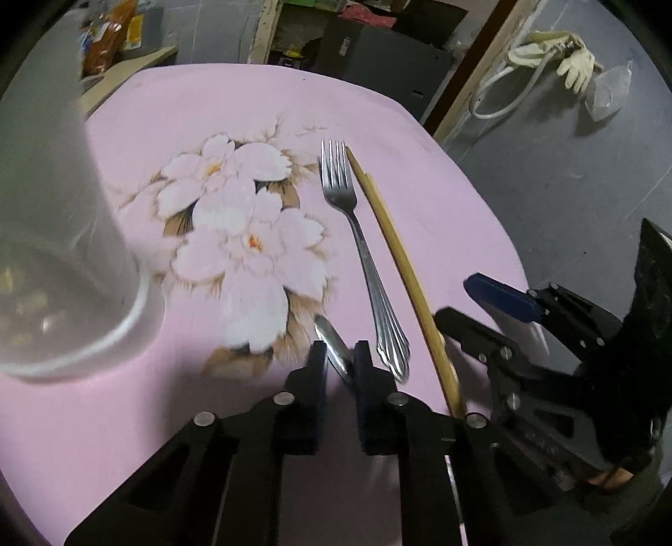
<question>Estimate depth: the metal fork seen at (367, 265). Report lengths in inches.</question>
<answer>about 6.6 inches</answer>
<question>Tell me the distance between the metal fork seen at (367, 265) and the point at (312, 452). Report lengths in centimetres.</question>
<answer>about 12.2 centimetres</answer>
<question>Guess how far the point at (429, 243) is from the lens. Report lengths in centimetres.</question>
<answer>about 19.5 centimetres</answer>
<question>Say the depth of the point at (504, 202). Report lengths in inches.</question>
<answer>about 29.0 inches</answer>
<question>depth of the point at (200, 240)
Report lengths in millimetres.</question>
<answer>about 135 millimetres</answer>
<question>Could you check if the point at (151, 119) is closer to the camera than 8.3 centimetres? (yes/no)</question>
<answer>no</answer>
